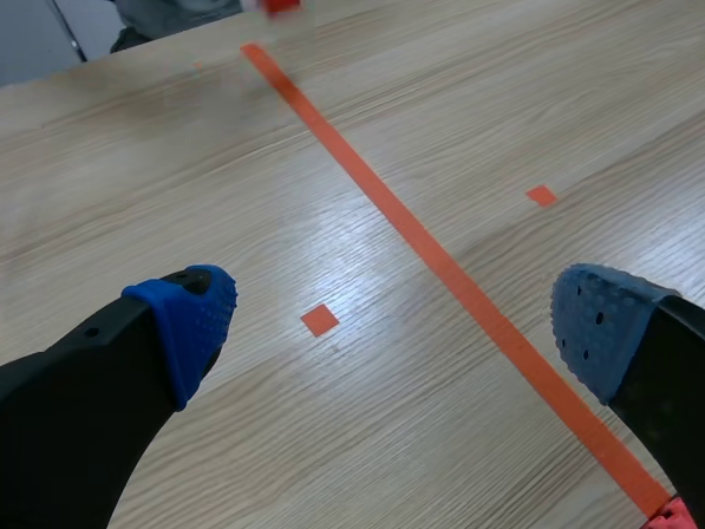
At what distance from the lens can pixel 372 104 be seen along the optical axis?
17.72 inches

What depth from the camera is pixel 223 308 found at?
112mm

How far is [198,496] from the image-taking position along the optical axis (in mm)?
269

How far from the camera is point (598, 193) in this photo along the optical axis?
0.39 meters

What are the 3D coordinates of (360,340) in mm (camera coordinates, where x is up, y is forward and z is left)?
(-53, 320, -6)

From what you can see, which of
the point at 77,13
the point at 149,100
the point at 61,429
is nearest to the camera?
the point at 61,429

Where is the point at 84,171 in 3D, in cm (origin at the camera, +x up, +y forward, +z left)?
(8.1, 40.4, 23.3)

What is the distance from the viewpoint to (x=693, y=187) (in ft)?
1.30

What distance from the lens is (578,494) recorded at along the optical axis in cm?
26.7

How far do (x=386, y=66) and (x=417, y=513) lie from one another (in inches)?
16.18

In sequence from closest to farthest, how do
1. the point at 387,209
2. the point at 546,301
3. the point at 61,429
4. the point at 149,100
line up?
1. the point at 61,429
2. the point at 546,301
3. the point at 387,209
4. the point at 149,100

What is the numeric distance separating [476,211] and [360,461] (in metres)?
0.21

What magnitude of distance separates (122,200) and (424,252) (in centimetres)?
25.3

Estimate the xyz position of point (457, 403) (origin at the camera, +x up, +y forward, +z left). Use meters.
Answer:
(-0.089, 0.297, -0.067)

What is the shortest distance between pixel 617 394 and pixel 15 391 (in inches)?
4.16

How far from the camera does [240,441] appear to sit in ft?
0.94

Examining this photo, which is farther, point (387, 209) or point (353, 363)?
point (387, 209)

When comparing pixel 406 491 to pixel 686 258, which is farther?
pixel 686 258

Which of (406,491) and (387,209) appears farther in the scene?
(387,209)

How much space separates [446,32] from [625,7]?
223mm

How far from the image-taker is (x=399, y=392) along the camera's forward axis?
0.30 meters

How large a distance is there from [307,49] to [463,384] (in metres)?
0.39

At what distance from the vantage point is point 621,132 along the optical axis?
431mm
